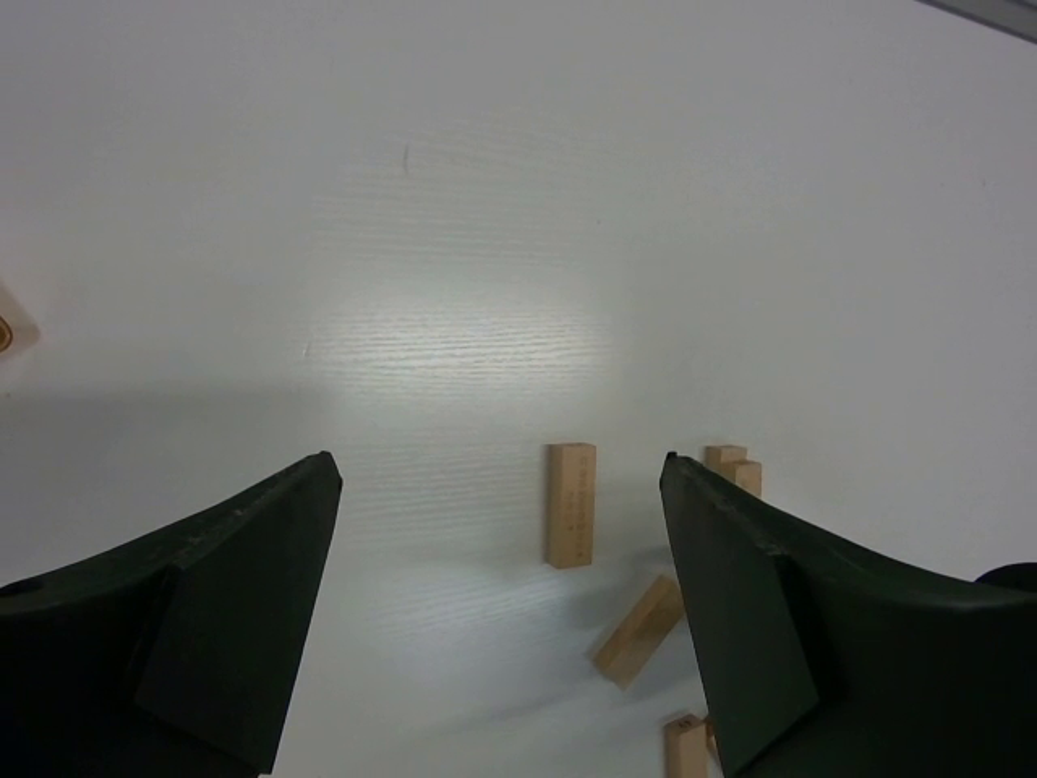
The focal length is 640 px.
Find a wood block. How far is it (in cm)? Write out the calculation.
Position in the image: (574, 461)
Edges: (569, 568), (573, 445)
Span in pixels = √((573 − 569)² + (568 − 445)²) = 123 px
Real span ≈ 7.5 cm
Distance = focal length × real span / span in pixels = 640 × 7.5 / 123 = 39.0 cm
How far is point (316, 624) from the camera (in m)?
0.329
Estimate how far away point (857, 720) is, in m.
0.065
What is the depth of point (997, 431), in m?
0.606
